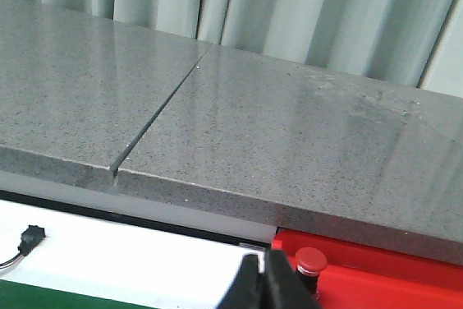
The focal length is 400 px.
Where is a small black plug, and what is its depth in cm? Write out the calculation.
Pixel: (34, 235)
Edges: (19, 249), (40, 228)
Apparent size = √((40 − 19)² + (249 − 228)²) = 30 px
Actual size ≈ 3.5 cm
Distance = focal length × actual size ÷ apparent size = 400 × 3.5 ÷ 30 = 46.7 cm
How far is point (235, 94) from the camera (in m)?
0.809
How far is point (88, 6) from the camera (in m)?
1.060
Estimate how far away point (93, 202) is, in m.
0.561
